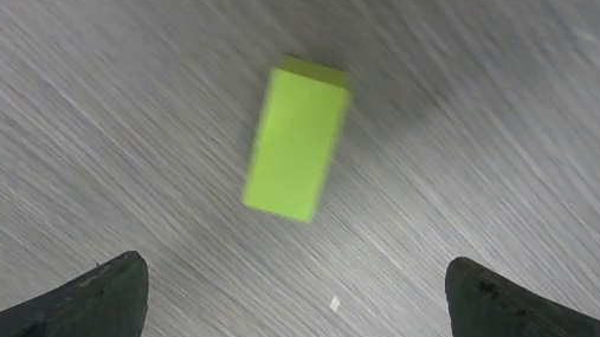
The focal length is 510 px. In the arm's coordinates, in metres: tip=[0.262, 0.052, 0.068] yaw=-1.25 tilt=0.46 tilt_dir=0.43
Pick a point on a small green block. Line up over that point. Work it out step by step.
Small green block: pixel (296, 140)
Spot straight below the gripper: (301, 216)
Error right in the image ≈ -0.001 m
Error up in the image ≈ 0.029 m
Image right, in the arm's axes = (cos(yaw), sin(yaw)) = (cos(-1.25), sin(-1.25)) = (0.315, -0.949)
Image up, in the arm's axes = (-sin(yaw), cos(yaw)) = (0.949, 0.315)
Move = error right × image right + error up × image up = -0.001 × (0.315, -0.949) + 0.029 × (0.949, 0.315) = (0.027, 0.010) m
Goal = tip + move = (0.262, 0.052) + (0.027, 0.010) = (0.289, 0.062) m
Distance to move = √(0.027² + 0.010²) = 0.029 m
Lined up before moving (within 0.02 m)? 0.029 ≥ 0.02, so no
